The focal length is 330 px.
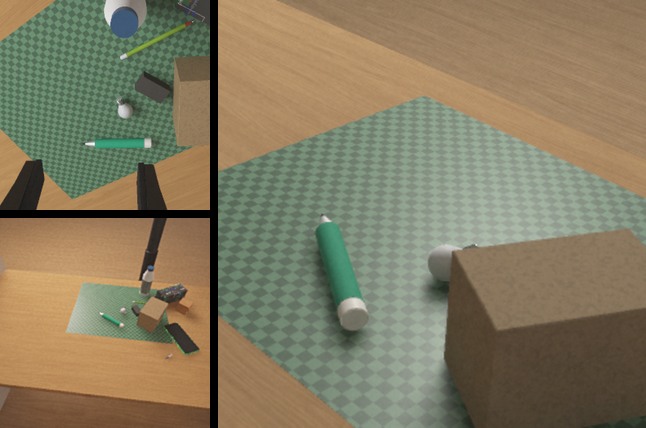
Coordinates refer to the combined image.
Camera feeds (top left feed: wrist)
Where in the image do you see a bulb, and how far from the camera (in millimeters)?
(124, 108), 565 millimeters

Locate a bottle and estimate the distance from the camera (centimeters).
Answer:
[126,4], 37.2 centimeters

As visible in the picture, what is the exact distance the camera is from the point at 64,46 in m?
0.538

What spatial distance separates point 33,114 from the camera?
0.611 meters

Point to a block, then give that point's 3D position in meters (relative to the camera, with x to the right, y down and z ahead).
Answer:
(152,87), at (0.077, -0.027, 0.540)

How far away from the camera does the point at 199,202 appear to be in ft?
2.298

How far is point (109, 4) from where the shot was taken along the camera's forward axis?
387 mm

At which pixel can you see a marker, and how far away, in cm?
(119,143), 61.1 cm

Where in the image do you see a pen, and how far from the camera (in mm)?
[155, 40], 515 mm

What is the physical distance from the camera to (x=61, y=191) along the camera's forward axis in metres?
0.714

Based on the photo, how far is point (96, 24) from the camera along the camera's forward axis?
1.696 ft
